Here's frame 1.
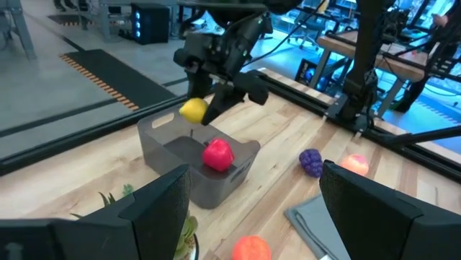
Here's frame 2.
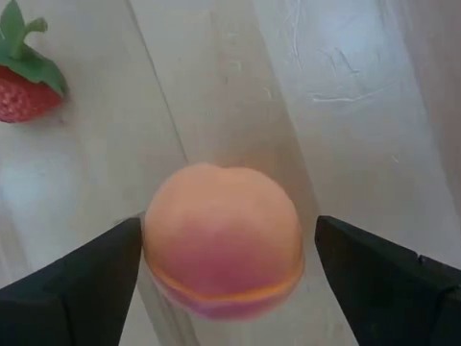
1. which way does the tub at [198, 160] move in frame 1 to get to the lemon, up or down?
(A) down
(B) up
B
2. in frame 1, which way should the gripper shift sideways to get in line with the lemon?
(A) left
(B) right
A
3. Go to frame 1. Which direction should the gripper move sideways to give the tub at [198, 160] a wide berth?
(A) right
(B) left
A
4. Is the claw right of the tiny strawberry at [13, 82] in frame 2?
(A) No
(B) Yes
B
